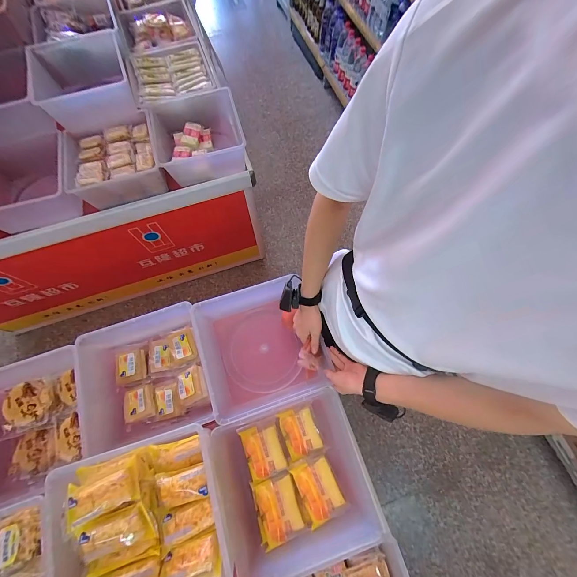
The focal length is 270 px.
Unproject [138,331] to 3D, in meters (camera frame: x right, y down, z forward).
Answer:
(-0.414, 0.117, 0.738)

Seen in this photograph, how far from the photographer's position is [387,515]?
3.957 feet

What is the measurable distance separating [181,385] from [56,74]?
1.29 meters

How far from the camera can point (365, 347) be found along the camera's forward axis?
0.50 metres

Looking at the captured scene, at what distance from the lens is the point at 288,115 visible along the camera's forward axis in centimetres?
196.9

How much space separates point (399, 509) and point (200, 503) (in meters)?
1.12

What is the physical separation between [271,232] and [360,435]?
1236mm

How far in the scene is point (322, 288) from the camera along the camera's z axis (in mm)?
590

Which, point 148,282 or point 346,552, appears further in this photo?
point 148,282

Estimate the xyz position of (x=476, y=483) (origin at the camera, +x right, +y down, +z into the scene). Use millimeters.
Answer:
(868, 901, 1235)

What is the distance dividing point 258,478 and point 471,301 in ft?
2.12

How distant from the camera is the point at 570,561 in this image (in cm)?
114.1

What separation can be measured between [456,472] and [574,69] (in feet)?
5.27

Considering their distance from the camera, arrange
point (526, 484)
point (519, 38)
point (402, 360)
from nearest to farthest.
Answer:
point (519, 38) < point (402, 360) < point (526, 484)

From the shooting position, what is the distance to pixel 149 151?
909 mm

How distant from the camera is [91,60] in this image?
100.5 centimetres

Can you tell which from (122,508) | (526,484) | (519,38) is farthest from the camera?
(526,484)

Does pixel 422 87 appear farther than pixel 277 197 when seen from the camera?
No

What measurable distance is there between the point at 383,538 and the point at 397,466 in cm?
88.5

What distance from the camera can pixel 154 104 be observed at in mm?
975

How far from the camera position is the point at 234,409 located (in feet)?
2.34

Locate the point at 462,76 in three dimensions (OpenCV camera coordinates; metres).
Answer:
(0.124, -0.151, 0.191)

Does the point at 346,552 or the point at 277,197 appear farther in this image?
the point at 277,197
